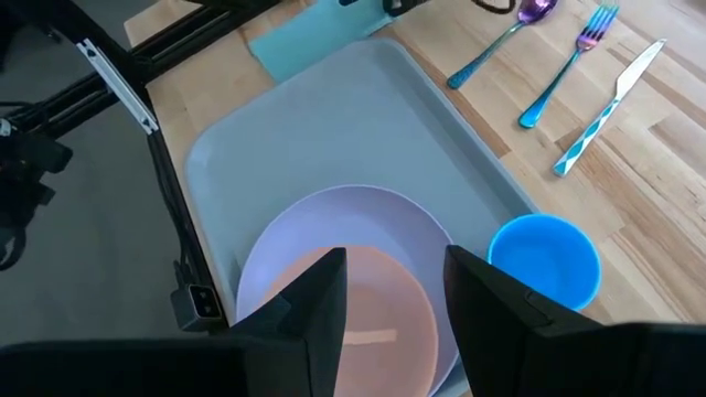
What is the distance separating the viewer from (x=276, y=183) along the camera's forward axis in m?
0.479

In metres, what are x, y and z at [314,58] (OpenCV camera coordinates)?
(-0.069, -0.217, 0.548)

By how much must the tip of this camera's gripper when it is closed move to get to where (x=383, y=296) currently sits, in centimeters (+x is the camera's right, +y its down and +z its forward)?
(1.4, 8.0, 25.6)

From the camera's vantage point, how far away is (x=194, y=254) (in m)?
0.459

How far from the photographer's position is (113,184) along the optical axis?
5.399 feet

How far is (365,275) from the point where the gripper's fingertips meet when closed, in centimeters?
26.7

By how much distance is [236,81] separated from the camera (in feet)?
1.886

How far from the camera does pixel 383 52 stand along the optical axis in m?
0.513

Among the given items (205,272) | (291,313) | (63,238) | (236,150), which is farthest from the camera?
(63,238)

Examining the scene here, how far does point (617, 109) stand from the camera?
1.379 ft

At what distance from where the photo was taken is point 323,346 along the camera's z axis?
0.227 feet

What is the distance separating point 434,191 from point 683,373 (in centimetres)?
40.1

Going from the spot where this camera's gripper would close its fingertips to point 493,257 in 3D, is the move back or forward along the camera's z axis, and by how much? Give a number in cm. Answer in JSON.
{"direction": "forward", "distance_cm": 23.6}

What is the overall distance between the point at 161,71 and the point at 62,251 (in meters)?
1.430

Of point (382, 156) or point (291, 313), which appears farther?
point (382, 156)

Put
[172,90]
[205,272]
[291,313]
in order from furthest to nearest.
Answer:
[172,90]
[205,272]
[291,313]

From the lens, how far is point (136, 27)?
2.262 feet

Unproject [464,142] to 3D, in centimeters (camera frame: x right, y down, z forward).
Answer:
(12.8, -7.0, 43.5)

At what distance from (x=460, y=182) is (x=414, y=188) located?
0.055 meters

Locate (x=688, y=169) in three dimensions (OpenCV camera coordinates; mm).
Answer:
(353, -33, 380)

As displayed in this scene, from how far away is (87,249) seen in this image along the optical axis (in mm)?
1541

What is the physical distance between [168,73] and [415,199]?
49.5 centimetres

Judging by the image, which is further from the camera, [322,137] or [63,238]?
[63,238]

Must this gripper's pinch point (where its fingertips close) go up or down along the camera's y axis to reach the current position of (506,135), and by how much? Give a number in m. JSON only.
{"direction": "up", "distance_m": 0.099}

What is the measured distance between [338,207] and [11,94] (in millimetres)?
2593

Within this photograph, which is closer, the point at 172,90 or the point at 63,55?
the point at 172,90

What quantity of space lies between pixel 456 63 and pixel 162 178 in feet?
1.506
